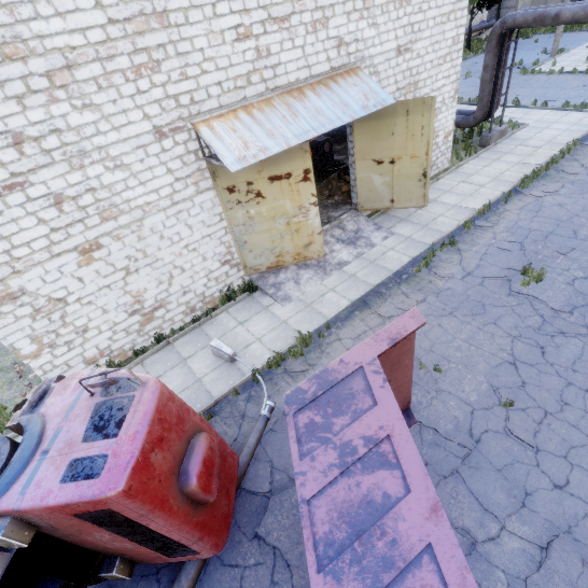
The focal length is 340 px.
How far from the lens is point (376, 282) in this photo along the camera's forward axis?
11.3 meters

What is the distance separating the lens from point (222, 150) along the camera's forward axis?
29.1 feet

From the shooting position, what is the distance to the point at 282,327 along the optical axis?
1046 centimetres

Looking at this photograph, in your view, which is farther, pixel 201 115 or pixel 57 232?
pixel 201 115

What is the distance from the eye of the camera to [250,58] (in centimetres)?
946

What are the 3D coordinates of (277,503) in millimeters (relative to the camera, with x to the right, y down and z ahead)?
(-316, 4093, 6520)

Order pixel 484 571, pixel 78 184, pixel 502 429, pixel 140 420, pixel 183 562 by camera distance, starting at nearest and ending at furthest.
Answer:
pixel 140 420 < pixel 484 571 < pixel 183 562 < pixel 502 429 < pixel 78 184

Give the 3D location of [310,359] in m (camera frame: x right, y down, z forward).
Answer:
(0.47, 1.79, 9.29)

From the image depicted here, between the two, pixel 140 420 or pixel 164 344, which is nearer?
pixel 140 420

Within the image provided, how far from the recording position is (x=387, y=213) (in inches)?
578

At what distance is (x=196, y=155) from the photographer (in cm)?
959

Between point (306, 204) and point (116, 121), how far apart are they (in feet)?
17.5

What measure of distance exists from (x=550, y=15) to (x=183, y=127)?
1540cm

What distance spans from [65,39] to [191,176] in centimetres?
350

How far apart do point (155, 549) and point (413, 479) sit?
451cm

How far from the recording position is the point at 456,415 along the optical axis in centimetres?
727

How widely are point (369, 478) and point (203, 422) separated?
3.39 meters

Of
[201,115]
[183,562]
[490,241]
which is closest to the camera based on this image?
[183,562]

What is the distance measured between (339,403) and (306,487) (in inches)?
45.8

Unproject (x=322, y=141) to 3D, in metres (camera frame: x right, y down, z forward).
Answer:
(1.46, -7.53, 17.54)

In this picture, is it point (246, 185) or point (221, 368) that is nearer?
point (221, 368)

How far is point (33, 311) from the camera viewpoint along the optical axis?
870 centimetres

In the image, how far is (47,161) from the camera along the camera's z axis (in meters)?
7.76
